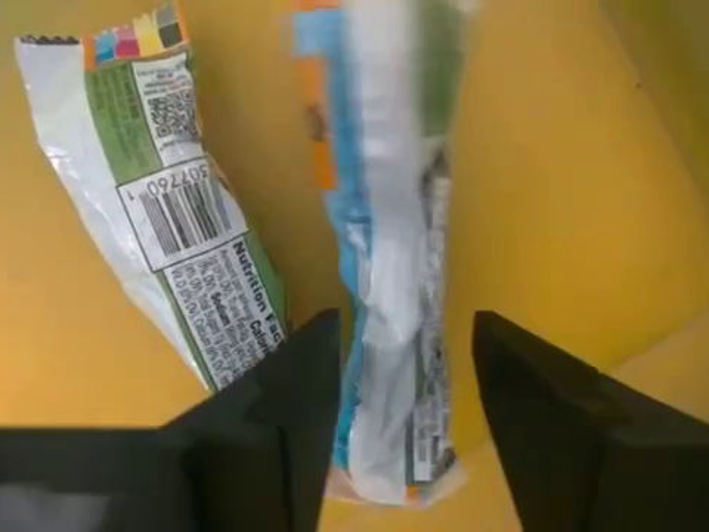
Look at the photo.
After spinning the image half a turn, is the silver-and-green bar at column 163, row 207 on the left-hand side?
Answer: no
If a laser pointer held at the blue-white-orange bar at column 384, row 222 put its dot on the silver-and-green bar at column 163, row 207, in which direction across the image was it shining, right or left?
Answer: left
